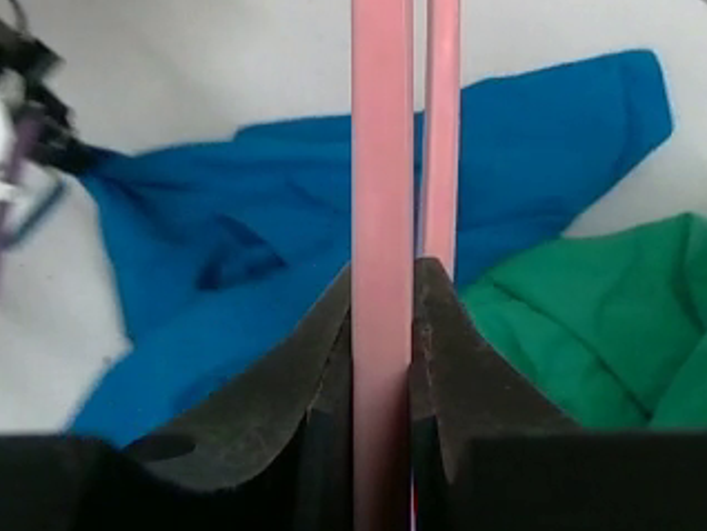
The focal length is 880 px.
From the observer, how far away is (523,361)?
1.741 ft

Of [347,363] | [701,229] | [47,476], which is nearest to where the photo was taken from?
[47,476]

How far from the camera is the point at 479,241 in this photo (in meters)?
0.55

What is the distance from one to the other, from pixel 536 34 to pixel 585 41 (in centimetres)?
3.7

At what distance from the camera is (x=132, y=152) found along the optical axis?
0.61 meters

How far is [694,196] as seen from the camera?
1.922 ft

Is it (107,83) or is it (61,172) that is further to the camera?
(107,83)

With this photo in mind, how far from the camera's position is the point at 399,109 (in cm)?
10.5

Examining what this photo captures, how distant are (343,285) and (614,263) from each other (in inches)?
18.22

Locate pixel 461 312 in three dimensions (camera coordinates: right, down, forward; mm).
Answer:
(14, 6, 117)

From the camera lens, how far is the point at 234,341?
53.7cm

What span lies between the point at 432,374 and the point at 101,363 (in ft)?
1.63

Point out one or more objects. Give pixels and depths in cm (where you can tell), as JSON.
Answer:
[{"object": "hanger", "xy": [385, 72]}, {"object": "t-shirt", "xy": [290, 203], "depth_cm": 59.2}]

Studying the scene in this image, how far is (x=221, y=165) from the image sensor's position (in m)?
0.60

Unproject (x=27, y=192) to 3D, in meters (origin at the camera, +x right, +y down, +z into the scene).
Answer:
(-0.131, -0.031, 0.366)

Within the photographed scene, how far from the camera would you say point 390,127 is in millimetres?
105

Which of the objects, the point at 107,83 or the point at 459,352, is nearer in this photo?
the point at 459,352
